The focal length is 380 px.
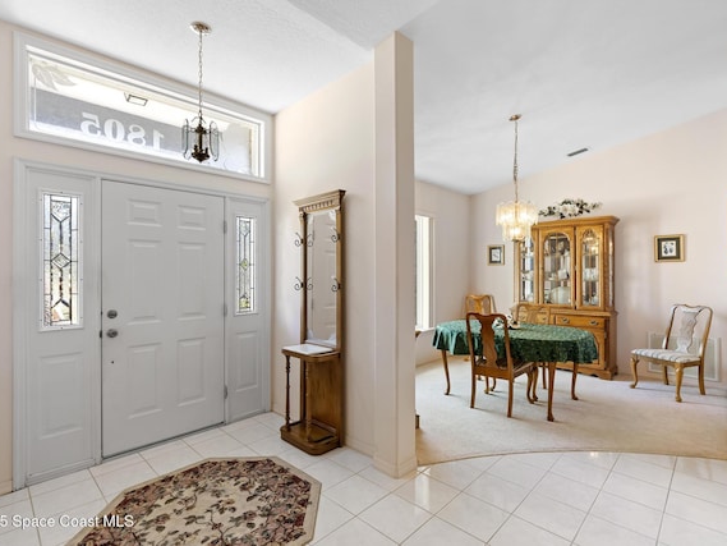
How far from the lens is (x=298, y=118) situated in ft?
11.4

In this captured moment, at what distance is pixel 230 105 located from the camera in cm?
344

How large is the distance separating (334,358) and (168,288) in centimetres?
145

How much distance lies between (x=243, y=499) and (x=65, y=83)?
10.0 feet

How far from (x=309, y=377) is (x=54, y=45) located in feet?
9.61

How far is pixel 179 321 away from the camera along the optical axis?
3.12m

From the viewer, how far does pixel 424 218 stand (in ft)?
18.5

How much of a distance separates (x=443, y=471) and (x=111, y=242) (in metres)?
2.86

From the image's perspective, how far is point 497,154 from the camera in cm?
473

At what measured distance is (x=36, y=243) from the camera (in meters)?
2.49

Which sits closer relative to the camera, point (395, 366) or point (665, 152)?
point (395, 366)

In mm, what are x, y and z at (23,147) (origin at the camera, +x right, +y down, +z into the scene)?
(-2173, -802, 2459)

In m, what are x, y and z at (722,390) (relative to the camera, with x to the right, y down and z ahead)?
(4.04, 1.32, 4.19)

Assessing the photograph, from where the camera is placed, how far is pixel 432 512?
7.00 ft

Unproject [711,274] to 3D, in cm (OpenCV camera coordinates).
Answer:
(408, 1, 437)

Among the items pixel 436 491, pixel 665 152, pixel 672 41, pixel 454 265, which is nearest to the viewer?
pixel 436 491

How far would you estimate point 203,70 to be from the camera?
9.80ft

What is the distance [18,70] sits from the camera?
244 centimetres

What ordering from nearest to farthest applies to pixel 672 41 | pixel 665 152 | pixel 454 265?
pixel 672 41
pixel 665 152
pixel 454 265

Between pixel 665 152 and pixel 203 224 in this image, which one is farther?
pixel 665 152

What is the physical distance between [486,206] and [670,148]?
7.86 feet

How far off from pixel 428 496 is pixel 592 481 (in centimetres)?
109

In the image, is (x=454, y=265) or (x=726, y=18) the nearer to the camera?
(x=726, y=18)
